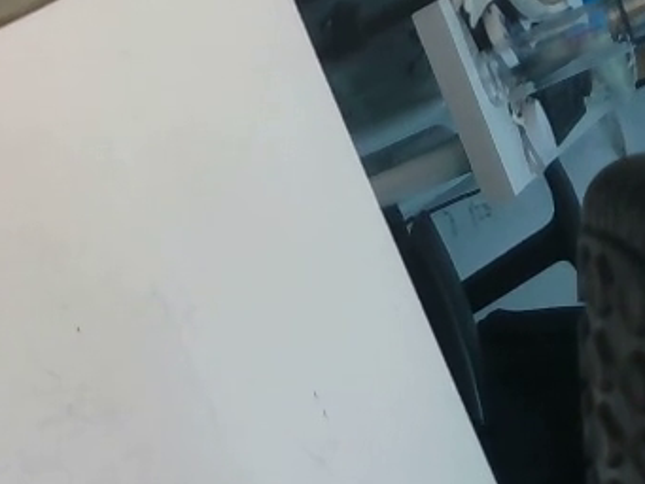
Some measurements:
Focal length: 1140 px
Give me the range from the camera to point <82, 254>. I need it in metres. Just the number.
0.439
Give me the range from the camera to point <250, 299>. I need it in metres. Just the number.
0.554
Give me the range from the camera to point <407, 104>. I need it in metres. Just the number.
2.697
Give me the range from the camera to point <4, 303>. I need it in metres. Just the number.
0.385
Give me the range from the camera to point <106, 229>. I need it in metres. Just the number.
0.460
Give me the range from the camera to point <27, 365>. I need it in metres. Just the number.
0.384
